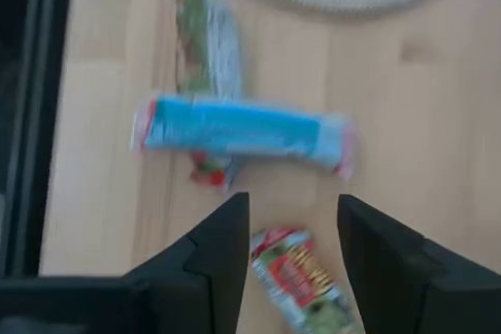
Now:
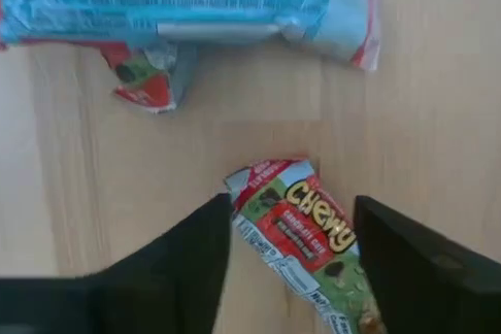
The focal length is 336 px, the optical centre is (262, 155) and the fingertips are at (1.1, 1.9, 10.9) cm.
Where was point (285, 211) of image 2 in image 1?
[286, 262]
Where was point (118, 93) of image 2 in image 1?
[192, 176]
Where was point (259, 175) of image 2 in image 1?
[271, 237]
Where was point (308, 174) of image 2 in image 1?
[303, 239]
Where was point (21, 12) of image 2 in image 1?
[159, 134]
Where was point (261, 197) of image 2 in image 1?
[271, 251]
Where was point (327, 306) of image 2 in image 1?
out of view
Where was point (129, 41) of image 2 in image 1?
[209, 151]
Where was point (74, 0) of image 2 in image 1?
[187, 130]
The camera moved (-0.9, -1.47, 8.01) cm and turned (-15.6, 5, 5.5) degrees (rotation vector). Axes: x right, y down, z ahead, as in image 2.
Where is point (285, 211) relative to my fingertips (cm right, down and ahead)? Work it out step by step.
Same point in image 1: (286, 262)
Lens distortion: small
Corrected for the turn = (286, 262) rotated by (15.6, -5, -5.5) degrees = (261, 166)
Disparity in y = 166 - 211 = -45 px
Pixels from centre = 166 - 155 = 11 px
Depth = (focal length * move down - pixels from centre * move ahead) / disparity = (336 * (-1.47) - 11 * 8.01) / (-45) = (-493.92 - 88.11) / (-45) = -582.03 / (-45) = 12.9 cm
Right of the camera = (x - centre x) * depth / focal length = (285 - 262) * 12.9 / 336 = 0.9 cm
Down from the camera = (y - centre y) * depth / focal length = (211 - 155) * 12.9 / 336 = 2.1 cm
From the fingertips = (right, down, depth) - fingertips = (0.9, 2.1, 12.9) - (1.1, 1.9, 10.9) = (-0.2, 0.2, 2.0) cm
If I closed now, would that point be between the fingertips? no
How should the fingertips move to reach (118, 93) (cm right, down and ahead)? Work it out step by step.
Same point in image 1: (192, 176)
Lens distortion: small
Corrected for the turn = (192, 176) rotated by (15.6, -5, -5.5) degrees = (157, 91)
Disparity in x = 157 - 118 = 39 px
Pixels from centre = 157 - 262 = -105 px
Depth = (focal length * move right - pixels from centre * move ahead) / disparity = (336 * (-0.9) - (-105) * 8.01) / 39 = (-302.4 - (-841.05)) / 39 = 538.65 / 39 = 13.8 cm
Right of the camera = (x - centre x) * depth / focal length = (118 - 262) * 13.8 / 336 = -5.9 cm
Down from the camera = (y - centre y) * depth / focal length = (93 - 155) * 13.8 / 336 = -2.5 cm
From the fingertips = (right, down, depth) - fingertips = (-5.9, -2.5, 13.8) - (1.1, 1.9, 10.9) = (-7.0, -4.4, 2.9) cm
If I closed now, would that point be between the fingertips? no
